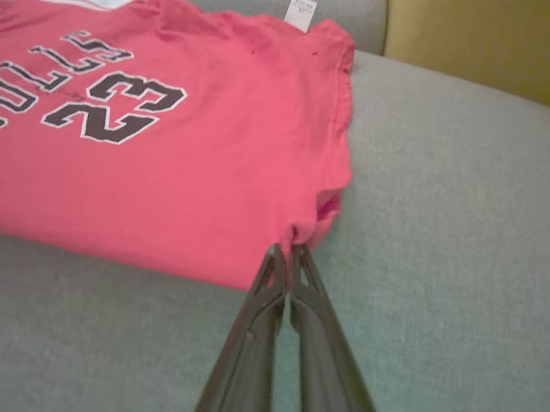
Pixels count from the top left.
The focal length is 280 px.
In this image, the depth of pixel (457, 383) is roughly 0.15 meters.
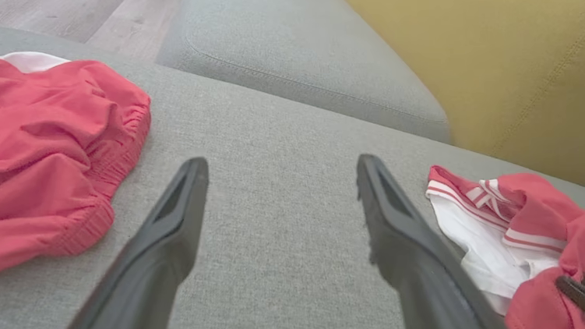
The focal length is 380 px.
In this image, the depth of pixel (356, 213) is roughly 0.31 meters.
